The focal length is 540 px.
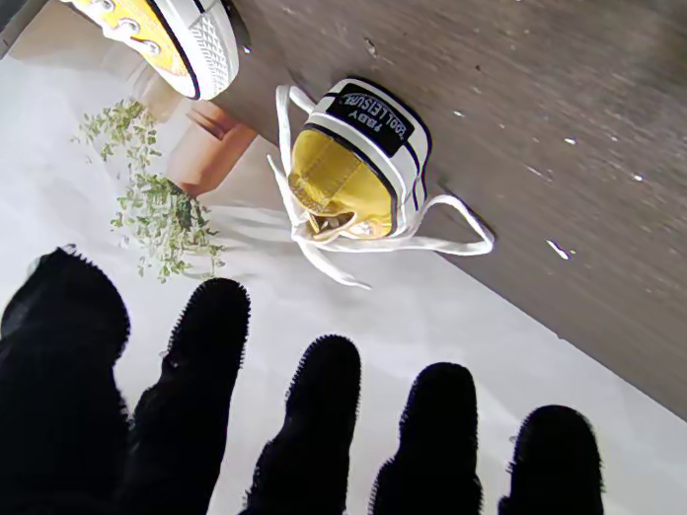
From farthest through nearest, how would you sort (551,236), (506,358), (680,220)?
(506,358) → (551,236) → (680,220)

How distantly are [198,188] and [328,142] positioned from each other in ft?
1.21

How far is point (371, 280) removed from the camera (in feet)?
1.83

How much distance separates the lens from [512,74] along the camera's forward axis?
198 millimetres

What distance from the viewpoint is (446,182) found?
1.152 ft

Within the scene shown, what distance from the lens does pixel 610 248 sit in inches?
11.07

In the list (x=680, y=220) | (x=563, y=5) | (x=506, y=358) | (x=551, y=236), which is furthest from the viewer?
(x=506, y=358)

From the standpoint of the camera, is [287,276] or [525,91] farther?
[287,276]

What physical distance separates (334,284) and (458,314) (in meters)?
0.12

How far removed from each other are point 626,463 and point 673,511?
0.165 ft

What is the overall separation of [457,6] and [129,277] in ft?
1.71

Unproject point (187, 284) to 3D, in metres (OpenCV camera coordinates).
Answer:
(-0.179, 0.031, 0.595)

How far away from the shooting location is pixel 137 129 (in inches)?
25.10

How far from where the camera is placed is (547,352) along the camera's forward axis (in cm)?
52.9

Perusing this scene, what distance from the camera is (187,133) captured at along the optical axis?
62.3cm

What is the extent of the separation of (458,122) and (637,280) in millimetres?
123

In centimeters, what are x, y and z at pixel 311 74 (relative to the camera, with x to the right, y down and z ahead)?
(-2.1, -11.2, 33.1)

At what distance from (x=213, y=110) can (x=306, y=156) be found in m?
0.39

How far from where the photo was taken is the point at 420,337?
54.3 cm

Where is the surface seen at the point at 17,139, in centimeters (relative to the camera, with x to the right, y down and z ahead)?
(-43.4, -15.8, 65.9)

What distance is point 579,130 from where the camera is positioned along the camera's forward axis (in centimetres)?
20.3

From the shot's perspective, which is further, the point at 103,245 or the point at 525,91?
the point at 103,245

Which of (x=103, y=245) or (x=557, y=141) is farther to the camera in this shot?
(x=103, y=245)
